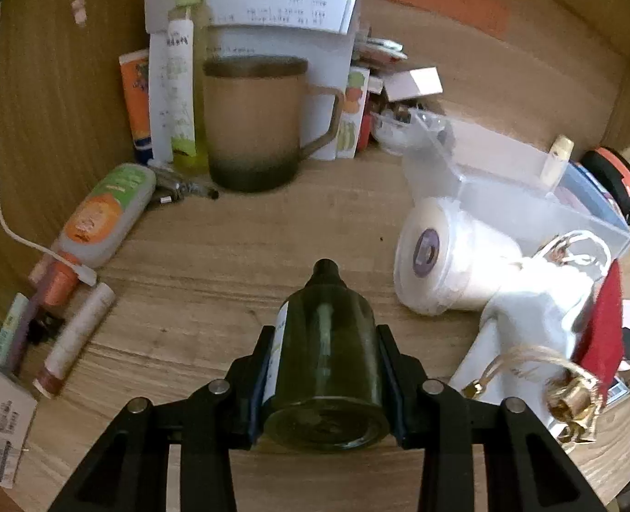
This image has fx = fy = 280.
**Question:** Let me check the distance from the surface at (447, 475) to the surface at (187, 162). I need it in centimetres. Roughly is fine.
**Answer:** The distance is about 30 cm.

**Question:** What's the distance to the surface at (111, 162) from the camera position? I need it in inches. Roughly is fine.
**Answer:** 9 in, roughly.

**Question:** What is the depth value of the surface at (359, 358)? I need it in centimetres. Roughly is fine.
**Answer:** 8 cm.

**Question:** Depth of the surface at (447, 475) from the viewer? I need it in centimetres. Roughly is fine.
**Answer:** Roughly 4 cm.

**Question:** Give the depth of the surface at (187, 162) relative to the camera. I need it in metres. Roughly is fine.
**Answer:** I'd estimate 0.25 m.

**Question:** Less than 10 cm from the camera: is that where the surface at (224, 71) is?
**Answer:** no

